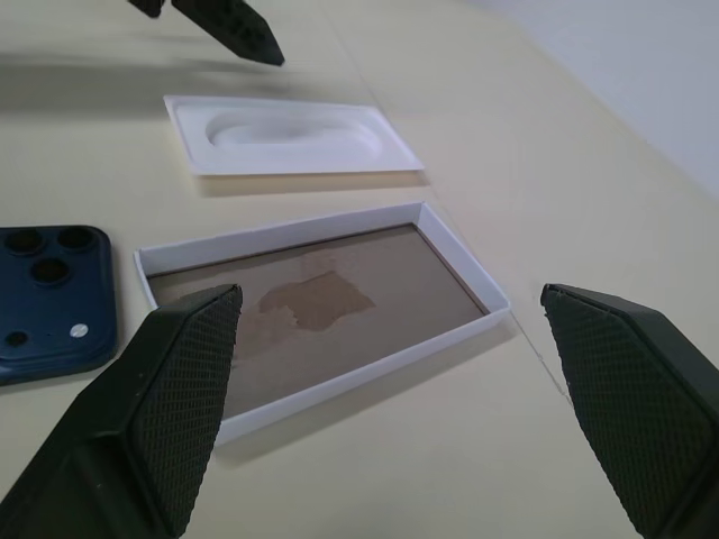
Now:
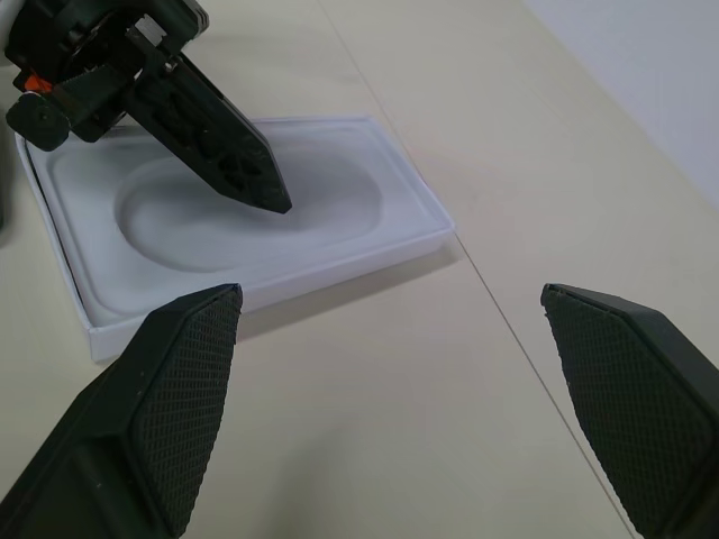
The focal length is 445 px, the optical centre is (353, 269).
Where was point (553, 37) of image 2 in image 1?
[601, 101]
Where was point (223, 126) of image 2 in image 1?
moved
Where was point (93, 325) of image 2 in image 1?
hidden
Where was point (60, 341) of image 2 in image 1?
hidden
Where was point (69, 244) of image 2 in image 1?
hidden
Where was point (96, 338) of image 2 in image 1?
hidden
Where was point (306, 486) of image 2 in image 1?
out of view
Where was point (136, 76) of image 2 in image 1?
moved
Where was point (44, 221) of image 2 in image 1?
hidden
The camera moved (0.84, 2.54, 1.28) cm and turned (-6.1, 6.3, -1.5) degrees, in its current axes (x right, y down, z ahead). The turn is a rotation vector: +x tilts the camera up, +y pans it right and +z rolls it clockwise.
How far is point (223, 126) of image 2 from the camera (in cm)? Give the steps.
In image 1: it moved, so can't triangulate
Depth by eye ≈ 17.5 cm
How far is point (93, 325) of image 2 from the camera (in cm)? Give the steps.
In image 1: hidden, so can't triangulate
Depth by eye ≈ 15.0 cm
